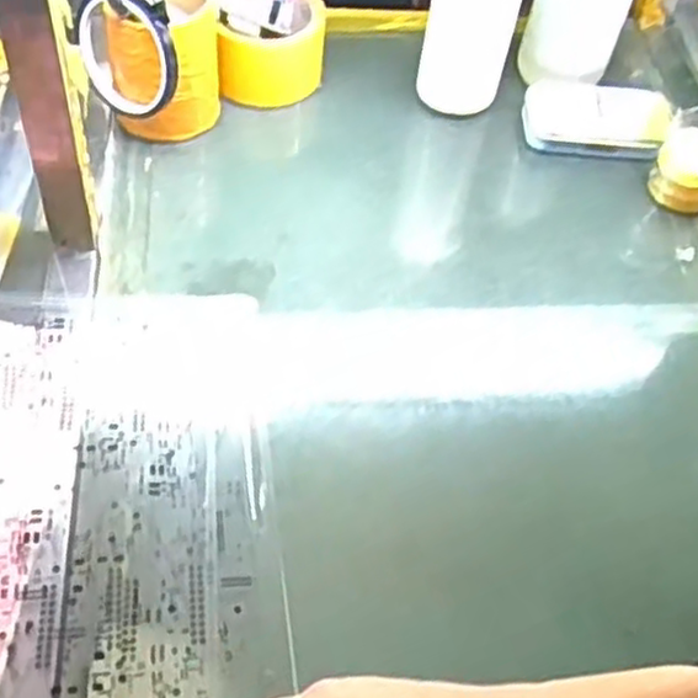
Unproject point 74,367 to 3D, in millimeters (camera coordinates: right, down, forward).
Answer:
(-168, 11, 517)

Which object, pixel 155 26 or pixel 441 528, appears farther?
pixel 155 26

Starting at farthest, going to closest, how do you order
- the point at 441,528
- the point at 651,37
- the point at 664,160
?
1. the point at 651,37
2. the point at 664,160
3. the point at 441,528

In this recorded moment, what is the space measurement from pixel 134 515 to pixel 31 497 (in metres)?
0.058

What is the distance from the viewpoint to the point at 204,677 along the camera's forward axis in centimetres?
42.5

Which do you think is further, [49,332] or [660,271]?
[660,271]

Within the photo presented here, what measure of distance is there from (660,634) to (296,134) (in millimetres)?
471

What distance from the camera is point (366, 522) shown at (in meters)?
0.497

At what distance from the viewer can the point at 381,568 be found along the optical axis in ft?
1.594

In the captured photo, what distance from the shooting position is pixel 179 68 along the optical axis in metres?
0.609

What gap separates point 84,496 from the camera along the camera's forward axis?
0.471m

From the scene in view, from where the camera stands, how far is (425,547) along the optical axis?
49.9 centimetres

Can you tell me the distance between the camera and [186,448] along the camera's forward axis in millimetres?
501

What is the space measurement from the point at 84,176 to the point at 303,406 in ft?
0.663

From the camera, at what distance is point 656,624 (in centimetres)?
49.2

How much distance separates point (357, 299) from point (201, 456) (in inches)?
6.36

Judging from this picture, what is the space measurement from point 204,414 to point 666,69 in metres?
0.532

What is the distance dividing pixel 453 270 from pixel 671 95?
29.7cm

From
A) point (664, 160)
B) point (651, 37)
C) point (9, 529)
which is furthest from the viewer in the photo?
point (651, 37)

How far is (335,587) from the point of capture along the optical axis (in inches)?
18.59

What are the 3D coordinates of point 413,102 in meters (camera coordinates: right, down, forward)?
(0.053, -0.205, 0.725)

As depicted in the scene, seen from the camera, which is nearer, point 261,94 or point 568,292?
point 568,292

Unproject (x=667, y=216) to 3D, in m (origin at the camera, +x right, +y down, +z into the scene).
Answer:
(0.239, -0.100, 0.667)
